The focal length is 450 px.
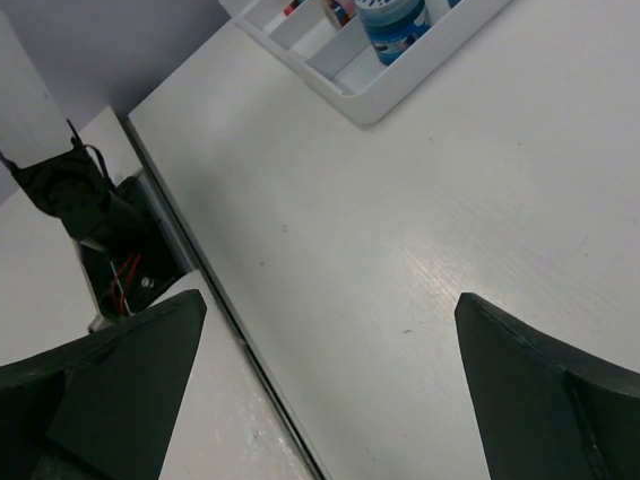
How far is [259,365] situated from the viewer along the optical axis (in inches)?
15.12

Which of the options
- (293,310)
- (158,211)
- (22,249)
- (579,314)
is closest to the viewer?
(579,314)

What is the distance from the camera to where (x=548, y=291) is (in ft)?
0.96

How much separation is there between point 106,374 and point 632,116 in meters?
0.38

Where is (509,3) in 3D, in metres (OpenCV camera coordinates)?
(0.186, -0.233, 0.426)

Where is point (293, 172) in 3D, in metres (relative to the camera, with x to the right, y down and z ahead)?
(-0.027, -0.070, 0.462)

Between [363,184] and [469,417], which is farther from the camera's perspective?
[363,184]

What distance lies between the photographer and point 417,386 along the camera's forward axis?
308 mm

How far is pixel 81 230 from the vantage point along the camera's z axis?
0.44m

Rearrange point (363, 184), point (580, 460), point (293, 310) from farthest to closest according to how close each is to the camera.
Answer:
point (363, 184) > point (293, 310) > point (580, 460)

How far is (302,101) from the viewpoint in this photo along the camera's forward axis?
1.664ft

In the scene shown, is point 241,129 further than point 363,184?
Yes

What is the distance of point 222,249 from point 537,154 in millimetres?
308

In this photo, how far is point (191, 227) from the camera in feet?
1.64

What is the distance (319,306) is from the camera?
1.232 feet

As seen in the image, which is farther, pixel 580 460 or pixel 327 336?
pixel 327 336

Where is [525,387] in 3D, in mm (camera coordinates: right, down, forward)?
(43, 31, 90)

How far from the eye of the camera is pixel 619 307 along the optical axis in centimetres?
26.9

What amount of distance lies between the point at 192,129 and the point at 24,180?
0.752 feet

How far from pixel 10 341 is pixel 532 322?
588mm

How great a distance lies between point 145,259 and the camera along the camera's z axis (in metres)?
0.49

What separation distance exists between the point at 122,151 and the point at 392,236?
43.6 cm

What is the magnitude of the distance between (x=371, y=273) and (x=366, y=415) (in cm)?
11.1
